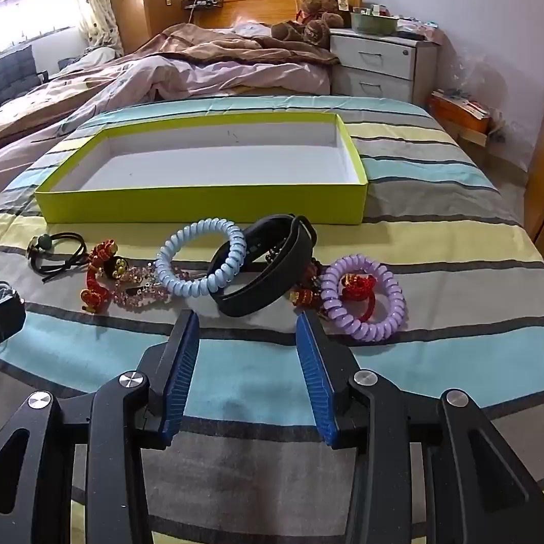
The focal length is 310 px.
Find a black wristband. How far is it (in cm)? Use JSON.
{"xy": [274, 235], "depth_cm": 18.5}
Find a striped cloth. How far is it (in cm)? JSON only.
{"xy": [248, 484], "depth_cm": 10.0}
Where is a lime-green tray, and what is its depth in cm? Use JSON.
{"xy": [248, 166], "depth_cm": 29.4}
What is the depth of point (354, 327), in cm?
14.3
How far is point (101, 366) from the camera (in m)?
0.148
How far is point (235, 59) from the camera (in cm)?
106.5
